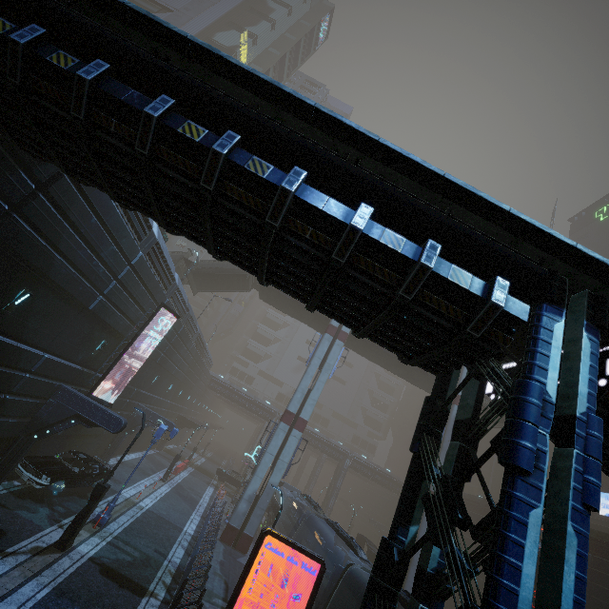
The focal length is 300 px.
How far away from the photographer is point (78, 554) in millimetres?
12602

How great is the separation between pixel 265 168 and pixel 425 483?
696 centimetres

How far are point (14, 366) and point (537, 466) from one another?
1607 centimetres

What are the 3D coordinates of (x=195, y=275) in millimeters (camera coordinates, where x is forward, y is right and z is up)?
(31422, -11243, 2995)

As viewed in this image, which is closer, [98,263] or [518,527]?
[518,527]

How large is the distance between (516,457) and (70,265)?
14.7 meters

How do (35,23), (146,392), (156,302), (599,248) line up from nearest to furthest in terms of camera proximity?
(35,23) < (156,302) < (146,392) < (599,248)

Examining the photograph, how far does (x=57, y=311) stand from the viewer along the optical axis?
12.4 meters

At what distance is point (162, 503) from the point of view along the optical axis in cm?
2289

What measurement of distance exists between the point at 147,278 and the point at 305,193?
14562 millimetres

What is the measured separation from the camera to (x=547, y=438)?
4.41 m

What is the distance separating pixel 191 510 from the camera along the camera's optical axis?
25000 millimetres

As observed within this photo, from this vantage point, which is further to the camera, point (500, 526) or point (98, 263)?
point (98, 263)

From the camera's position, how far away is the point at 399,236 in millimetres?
5348

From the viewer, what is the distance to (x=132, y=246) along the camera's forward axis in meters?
14.4

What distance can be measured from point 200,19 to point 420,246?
63059mm

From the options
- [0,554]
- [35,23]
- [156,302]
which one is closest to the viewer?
[35,23]

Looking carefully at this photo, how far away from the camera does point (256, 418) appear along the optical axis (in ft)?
211

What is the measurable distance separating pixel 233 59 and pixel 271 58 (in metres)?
60.1

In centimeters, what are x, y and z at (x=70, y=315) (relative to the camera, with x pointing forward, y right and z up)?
(1323, -1015, -48)

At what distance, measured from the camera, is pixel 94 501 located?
12.9 m

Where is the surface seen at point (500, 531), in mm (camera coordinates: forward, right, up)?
(3914, 2526, -2917)

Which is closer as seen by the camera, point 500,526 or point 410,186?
point 500,526
